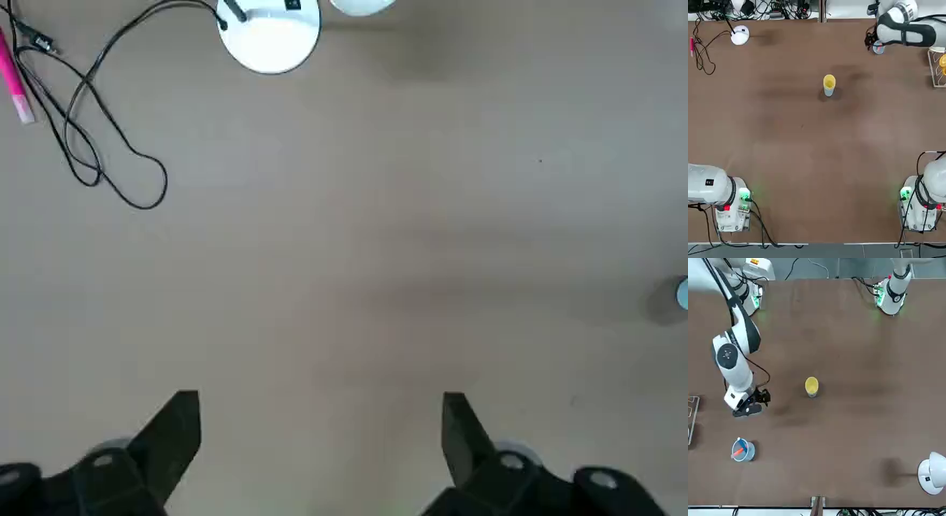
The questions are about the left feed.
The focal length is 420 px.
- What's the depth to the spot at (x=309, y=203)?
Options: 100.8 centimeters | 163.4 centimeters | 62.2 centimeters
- 62.2 centimeters
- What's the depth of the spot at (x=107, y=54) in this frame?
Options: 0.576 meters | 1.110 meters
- 0.576 meters
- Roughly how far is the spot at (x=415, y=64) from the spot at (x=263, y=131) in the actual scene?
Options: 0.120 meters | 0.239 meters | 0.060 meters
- 0.239 meters
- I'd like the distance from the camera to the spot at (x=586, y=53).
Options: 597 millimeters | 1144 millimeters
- 597 millimeters
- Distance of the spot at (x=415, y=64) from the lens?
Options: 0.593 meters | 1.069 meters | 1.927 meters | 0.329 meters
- 0.593 meters
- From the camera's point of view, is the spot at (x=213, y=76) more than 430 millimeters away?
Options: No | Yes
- Yes
